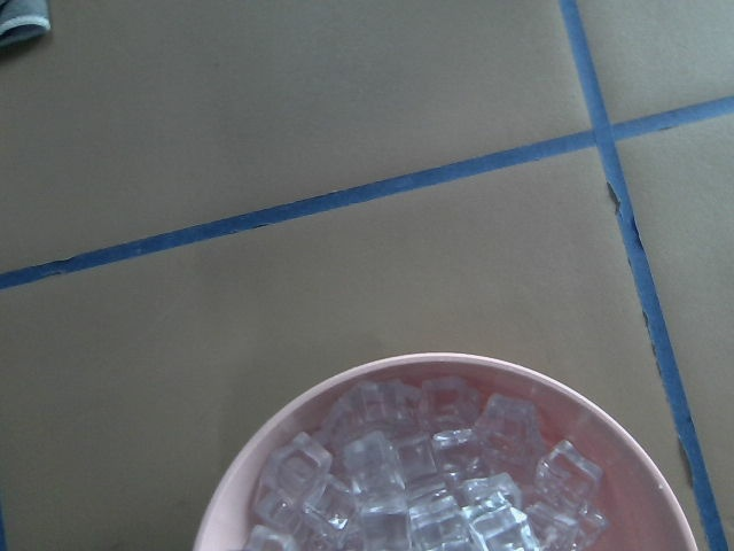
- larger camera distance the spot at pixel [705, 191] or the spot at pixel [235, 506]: the spot at pixel [705, 191]
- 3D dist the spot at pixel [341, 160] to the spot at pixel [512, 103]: 0.109 metres
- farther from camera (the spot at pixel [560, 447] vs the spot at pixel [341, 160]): the spot at pixel [341, 160]
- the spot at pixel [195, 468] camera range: 0.315 metres
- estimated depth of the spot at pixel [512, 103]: 0.322 metres
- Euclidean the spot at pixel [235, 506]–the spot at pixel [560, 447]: 0.154 metres
